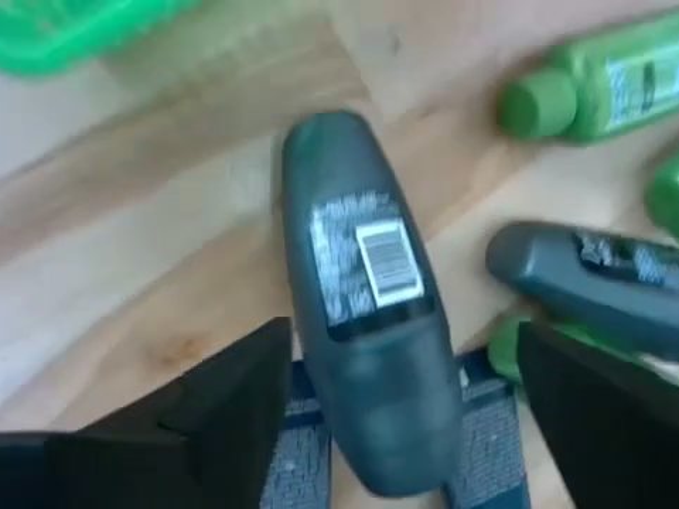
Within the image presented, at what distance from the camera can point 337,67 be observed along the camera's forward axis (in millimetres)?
146

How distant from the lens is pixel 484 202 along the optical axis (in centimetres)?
16.9

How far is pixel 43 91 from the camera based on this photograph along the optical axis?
0.125 metres

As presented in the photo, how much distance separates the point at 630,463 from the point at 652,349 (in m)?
0.120

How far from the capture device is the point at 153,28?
0.130 m

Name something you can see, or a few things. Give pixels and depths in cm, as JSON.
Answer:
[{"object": "grey tube", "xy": [358, 325], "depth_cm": 12.3}]

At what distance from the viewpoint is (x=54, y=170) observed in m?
0.129

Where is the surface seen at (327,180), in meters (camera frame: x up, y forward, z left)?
(0.021, 0.129, 0.003)

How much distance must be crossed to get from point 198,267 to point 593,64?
0.469 feet

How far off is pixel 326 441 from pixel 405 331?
0.056 m

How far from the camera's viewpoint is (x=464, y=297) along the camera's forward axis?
17.3cm

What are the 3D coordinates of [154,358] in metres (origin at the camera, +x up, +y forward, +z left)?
(-0.032, 0.144, 0.057)

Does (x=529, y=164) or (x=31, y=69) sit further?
(x=529, y=164)

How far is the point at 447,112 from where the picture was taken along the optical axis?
0.521 ft

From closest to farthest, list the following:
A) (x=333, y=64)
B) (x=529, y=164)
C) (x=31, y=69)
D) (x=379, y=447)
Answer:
1. (x=31, y=69)
2. (x=379, y=447)
3. (x=333, y=64)
4. (x=529, y=164)

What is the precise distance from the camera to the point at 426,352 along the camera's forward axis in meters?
0.125

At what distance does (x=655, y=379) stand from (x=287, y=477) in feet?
0.379

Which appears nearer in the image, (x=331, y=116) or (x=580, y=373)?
(x=580, y=373)
